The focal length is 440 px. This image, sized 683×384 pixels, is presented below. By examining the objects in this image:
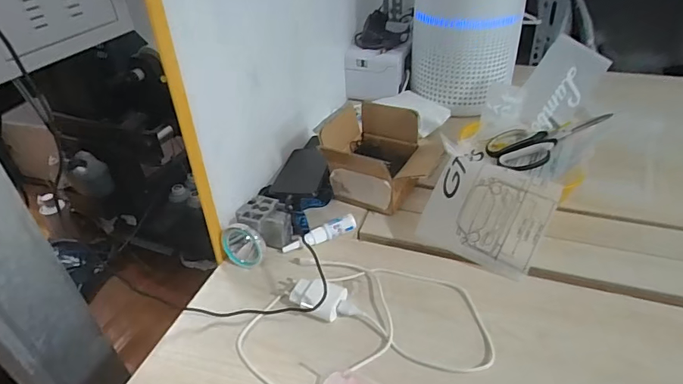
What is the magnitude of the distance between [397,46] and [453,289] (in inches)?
22.35

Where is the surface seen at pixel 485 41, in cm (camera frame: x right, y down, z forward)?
(26.2, -27.4, 80.3)

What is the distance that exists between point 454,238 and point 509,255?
0.220ft

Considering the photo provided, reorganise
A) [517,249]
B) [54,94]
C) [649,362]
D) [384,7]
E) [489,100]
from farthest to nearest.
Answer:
[54,94] → [384,7] → [489,100] → [517,249] → [649,362]

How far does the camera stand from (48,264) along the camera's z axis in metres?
0.530

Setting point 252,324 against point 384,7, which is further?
point 384,7

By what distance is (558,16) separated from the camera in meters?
1.027

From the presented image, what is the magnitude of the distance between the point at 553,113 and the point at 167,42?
566mm

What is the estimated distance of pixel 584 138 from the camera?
636 millimetres

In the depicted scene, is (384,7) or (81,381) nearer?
(81,381)

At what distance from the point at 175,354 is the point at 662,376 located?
0.486 meters

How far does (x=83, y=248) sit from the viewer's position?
67.34 inches

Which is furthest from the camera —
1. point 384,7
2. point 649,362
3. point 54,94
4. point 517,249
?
point 54,94

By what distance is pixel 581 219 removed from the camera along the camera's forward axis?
80.4cm

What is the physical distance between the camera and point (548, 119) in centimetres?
69.0

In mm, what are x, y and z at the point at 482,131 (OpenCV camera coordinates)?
(226, -96, 709)

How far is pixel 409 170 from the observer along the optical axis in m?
0.609

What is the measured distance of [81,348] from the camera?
58.9 cm

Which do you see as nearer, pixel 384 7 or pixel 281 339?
pixel 281 339

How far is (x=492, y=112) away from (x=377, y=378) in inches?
18.07

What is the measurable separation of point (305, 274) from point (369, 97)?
50.4 centimetres

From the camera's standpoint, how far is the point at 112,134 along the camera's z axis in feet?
5.267

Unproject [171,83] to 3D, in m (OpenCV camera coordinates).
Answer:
(-0.166, -0.106, 0.433)
